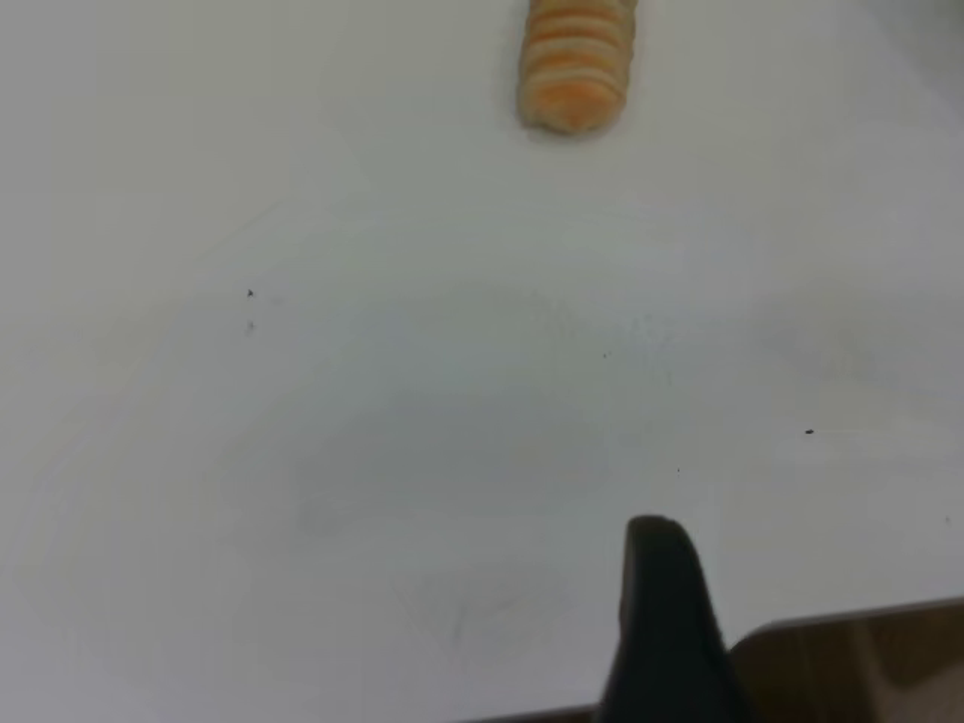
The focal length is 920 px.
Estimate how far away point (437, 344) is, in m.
0.488
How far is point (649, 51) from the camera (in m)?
0.580
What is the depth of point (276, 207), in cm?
52.7
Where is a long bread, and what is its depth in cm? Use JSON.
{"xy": [573, 65], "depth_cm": 52.6}
